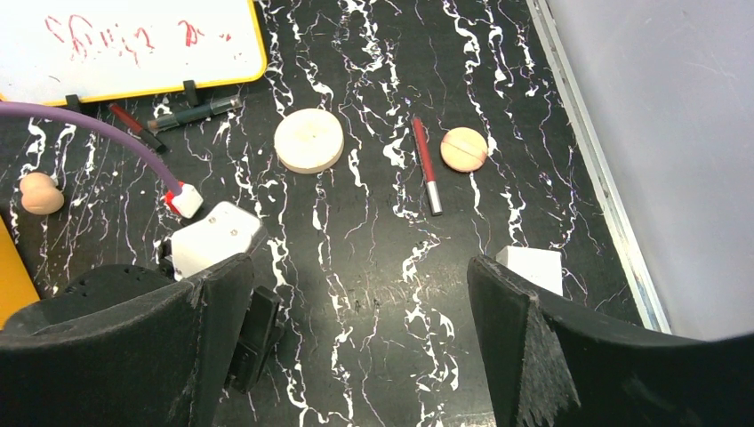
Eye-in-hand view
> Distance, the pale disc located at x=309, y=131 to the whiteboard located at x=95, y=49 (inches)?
11.0 in.
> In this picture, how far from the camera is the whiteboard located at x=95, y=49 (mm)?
468 mm.
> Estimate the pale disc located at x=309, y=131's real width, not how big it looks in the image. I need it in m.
0.088 m.
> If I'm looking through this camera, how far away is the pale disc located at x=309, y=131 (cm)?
49.2 cm.
